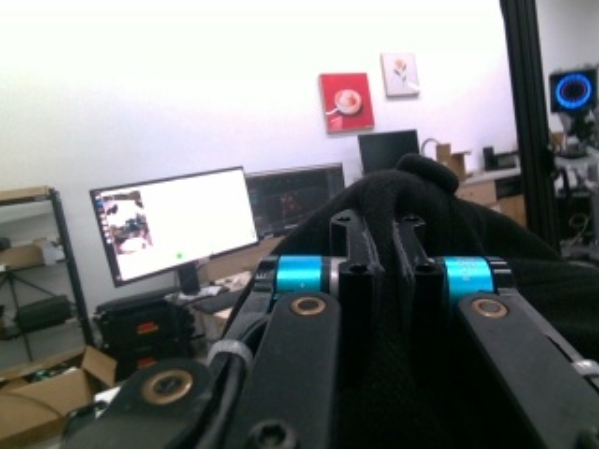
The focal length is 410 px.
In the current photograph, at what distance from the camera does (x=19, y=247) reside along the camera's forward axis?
8.412 ft

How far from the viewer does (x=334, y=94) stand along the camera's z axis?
351.0 centimetres

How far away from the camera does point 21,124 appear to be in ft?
8.728

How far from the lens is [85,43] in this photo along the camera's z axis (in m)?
2.777

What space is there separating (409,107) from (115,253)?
10.193 feet

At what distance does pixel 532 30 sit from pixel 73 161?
270.3 cm

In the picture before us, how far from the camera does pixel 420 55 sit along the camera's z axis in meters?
3.840

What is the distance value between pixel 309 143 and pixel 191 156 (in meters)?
0.967

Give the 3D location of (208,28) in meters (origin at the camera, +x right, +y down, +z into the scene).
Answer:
(-0.666, -1.453, 3.074)

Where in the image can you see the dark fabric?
(519, 272)

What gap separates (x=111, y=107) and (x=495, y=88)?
3.726m

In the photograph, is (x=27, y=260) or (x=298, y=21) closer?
(x=27, y=260)

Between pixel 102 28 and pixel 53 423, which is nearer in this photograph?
pixel 53 423

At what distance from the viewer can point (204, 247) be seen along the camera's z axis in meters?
1.718

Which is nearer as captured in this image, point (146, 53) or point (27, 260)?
point (27, 260)

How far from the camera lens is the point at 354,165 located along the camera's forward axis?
3.605 m

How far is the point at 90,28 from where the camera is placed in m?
2.786

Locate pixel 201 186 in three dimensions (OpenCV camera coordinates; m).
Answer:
(-0.398, -0.158, 1.710)
